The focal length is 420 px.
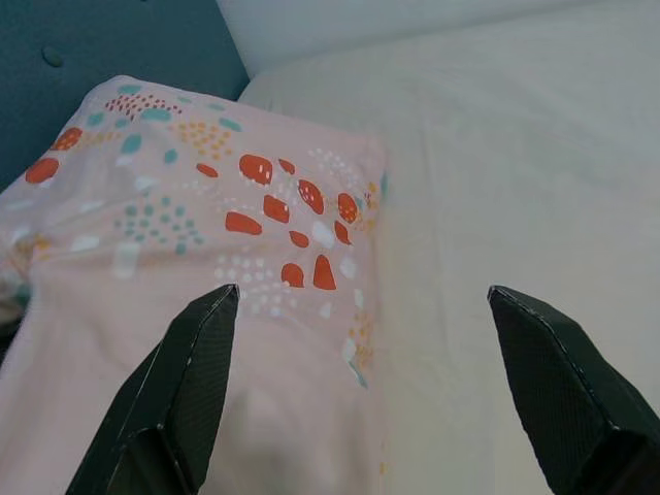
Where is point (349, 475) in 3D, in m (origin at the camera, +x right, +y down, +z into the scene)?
(0.012, 0.152, 0.271)

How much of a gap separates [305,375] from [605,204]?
0.405 metres

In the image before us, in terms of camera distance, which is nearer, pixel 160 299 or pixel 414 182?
pixel 160 299

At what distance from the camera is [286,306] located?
12.38 inches

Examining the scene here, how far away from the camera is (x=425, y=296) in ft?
1.510

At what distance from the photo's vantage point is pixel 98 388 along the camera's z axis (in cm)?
22.7

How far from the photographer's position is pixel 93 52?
0.508 metres

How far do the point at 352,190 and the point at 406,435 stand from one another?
0.264 metres

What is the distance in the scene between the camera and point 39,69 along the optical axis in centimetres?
44.7

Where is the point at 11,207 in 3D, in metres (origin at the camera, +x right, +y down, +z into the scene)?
(-0.243, -0.026, 0.317)

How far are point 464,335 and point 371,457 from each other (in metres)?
0.166

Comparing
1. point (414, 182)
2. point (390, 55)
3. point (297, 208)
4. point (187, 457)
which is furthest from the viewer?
point (390, 55)

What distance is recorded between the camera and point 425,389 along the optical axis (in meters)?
0.399

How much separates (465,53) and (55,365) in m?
0.820

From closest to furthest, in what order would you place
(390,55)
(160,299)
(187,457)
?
1. (187,457)
2. (160,299)
3. (390,55)

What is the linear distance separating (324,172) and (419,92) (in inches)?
14.72

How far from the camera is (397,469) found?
36.3 cm

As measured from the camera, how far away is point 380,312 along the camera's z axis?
1.515ft

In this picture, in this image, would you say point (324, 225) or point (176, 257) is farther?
point (324, 225)

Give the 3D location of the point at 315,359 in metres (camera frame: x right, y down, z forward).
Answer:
(-0.011, 0.085, 0.303)

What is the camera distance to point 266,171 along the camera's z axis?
39.8 centimetres

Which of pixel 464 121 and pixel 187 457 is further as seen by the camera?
pixel 464 121

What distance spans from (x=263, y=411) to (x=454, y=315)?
0.252 m
